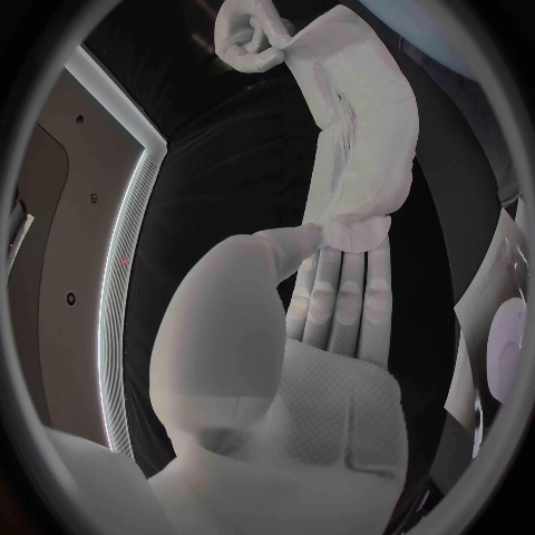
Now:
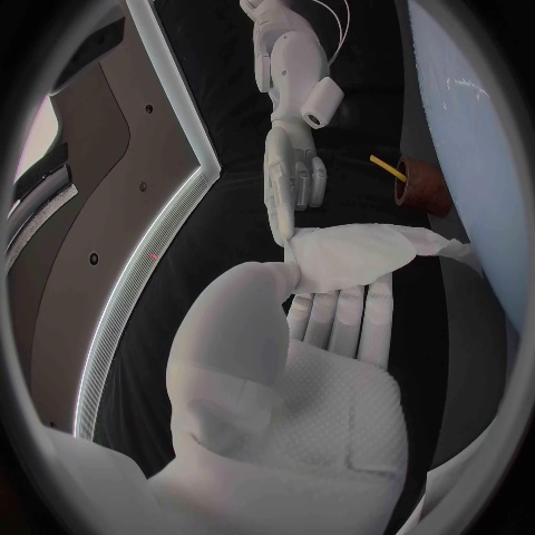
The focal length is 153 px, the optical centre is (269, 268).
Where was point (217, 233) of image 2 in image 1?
[180, 201]
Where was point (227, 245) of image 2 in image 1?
[193, 206]
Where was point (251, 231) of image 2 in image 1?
[212, 181]
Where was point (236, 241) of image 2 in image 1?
[201, 198]
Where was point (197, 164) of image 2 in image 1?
[141, 148]
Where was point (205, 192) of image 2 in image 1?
[157, 172]
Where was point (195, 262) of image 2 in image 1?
[167, 240]
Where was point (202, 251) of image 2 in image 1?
[170, 226]
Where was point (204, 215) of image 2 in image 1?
[162, 193]
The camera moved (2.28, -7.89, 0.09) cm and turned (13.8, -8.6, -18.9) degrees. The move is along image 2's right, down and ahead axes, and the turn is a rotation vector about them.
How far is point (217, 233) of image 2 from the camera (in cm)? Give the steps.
In image 1: (180, 201)
Lens distortion: too large to triangulate
Depth by eye ≈ 100.0 cm
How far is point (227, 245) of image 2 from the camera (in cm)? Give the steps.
In image 1: (193, 206)
Lens distortion: too large to triangulate
Depth by eye ≈ 89.7 cm
